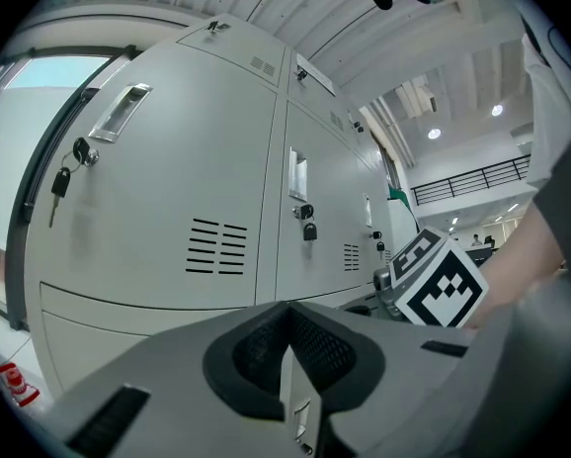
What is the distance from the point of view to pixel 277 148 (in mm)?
239

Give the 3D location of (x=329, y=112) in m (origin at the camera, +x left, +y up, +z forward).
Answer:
(-0.145, 0.385, 0.404)

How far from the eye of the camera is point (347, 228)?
33.5cm

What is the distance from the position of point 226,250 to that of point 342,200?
283mm

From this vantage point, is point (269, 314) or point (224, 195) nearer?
point (269, 314)

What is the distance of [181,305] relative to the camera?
0.128m

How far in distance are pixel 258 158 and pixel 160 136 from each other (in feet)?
0.452

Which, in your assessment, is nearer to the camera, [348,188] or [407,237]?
[348,188]

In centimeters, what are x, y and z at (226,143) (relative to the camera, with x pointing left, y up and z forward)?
(8.3, 11.9, 18.4)

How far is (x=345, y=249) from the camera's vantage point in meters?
0.316

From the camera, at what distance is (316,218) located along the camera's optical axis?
27.2 cm

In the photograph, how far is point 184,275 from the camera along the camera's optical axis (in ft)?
0.445

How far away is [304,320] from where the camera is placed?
81 millimetres

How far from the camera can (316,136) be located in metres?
0.324

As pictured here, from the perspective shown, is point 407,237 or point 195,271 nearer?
point 195,271

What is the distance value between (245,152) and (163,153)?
0.362 feet

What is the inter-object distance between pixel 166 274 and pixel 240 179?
144mm

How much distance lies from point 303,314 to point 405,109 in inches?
225.96

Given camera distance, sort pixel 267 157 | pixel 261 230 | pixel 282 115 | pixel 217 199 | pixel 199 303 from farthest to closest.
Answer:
pixel 282 115, pixel 267 157, pixel 261 230, pixel 217 199, pixel 199 303

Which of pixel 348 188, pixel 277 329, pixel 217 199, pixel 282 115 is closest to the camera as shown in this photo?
pixel 277 329

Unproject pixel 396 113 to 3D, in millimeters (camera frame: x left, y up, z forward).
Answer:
(-3294, 3410, 3092)

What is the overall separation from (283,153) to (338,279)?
26.5 cm

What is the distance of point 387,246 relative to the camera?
50.4 cm
